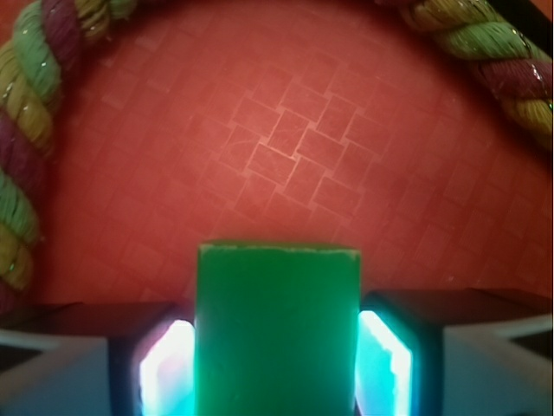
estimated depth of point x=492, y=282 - 8 cm
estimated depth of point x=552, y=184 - 8 cm
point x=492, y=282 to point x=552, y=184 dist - 4 cm
